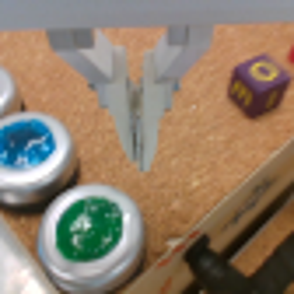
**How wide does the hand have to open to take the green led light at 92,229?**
About 3.8 cm.

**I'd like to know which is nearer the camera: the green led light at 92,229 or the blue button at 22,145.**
The green led light.

